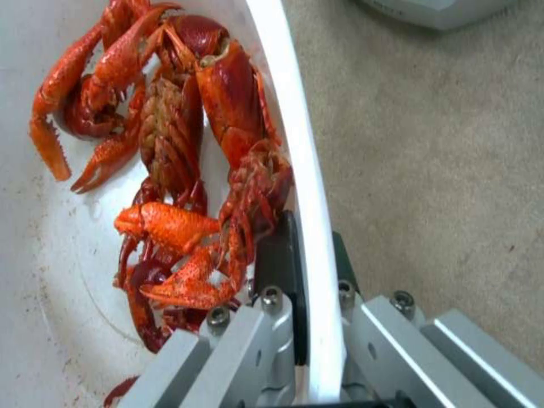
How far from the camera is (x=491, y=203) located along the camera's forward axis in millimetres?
601

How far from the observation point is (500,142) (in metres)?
0.591

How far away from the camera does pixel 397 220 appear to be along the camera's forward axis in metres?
0.688

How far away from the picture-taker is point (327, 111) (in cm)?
74.6

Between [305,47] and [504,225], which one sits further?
[305,47]

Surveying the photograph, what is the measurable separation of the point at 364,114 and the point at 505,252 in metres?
0.382

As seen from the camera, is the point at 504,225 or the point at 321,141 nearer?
the point at 504,225

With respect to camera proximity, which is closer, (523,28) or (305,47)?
(523,28)

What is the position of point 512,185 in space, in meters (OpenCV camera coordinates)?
(0.512, -0.036, 0.585)

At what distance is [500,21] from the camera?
1.898 feet

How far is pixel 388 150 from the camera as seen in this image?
68.8cm

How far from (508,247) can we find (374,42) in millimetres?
461

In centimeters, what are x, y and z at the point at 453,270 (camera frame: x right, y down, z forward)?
(42.1, 10.7, 63.7)

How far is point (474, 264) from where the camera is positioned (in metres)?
0.619

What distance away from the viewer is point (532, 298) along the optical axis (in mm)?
579

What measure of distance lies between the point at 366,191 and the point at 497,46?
0.352 m

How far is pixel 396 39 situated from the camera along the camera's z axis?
663 mm

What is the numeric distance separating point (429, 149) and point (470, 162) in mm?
86

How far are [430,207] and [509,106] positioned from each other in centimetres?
21.8

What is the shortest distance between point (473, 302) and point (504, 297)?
57 mm

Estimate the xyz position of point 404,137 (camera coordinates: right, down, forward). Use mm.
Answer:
(324, -128, 671)
